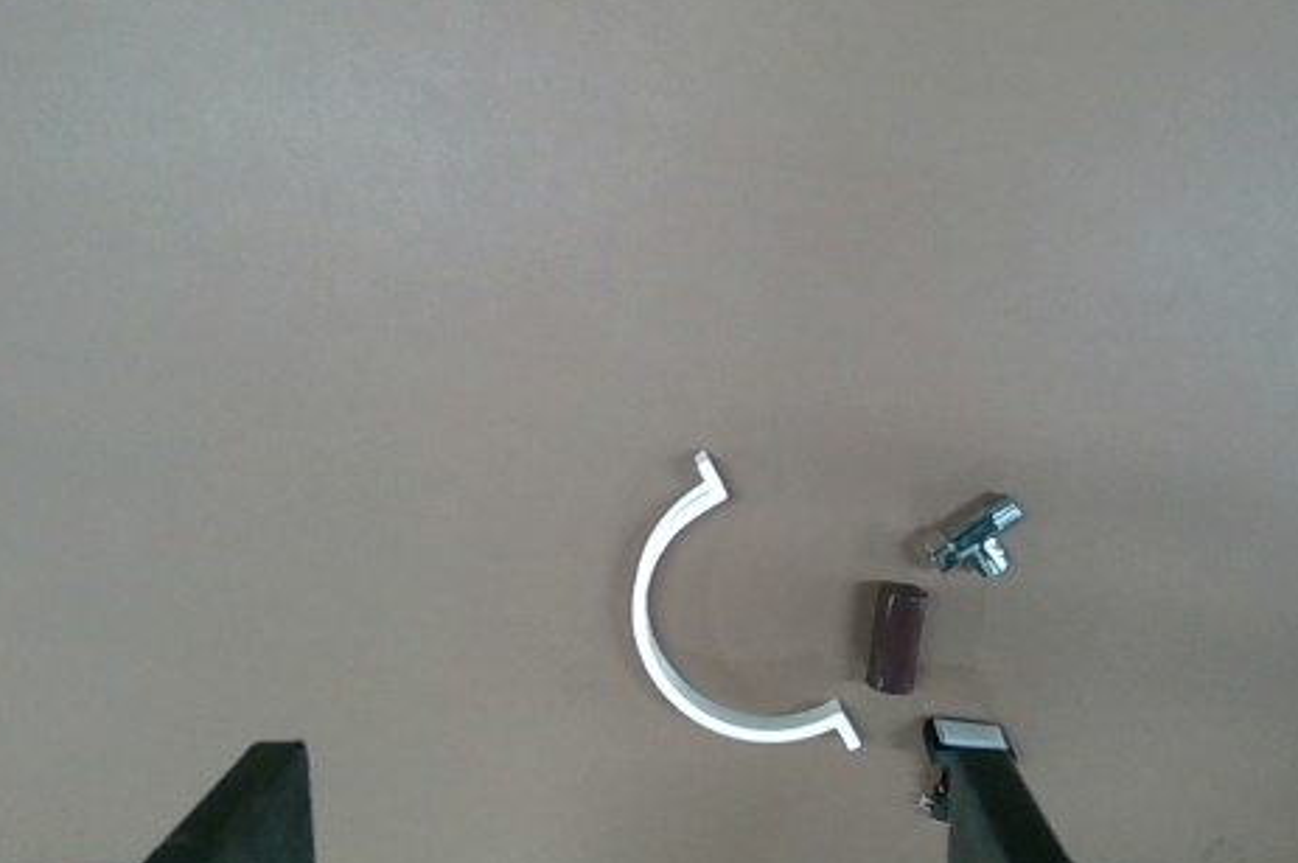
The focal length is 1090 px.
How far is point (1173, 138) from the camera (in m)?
0.632
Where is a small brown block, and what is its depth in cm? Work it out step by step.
Location: (895, 629)
Endpoints: (891, 694), (901, 585)
Apparent size = sqrt((901 - 891)**2 + (694 - 585)**2) = 109 px
Real size ~ 6.5 cm
Distance = focal length * real size / apparent size = 1090 * 6.5 / 109 = 65.0 cm
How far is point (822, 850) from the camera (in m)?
0.683
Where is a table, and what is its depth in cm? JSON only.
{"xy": [626, 808], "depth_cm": 67.9}
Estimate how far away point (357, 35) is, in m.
0.621
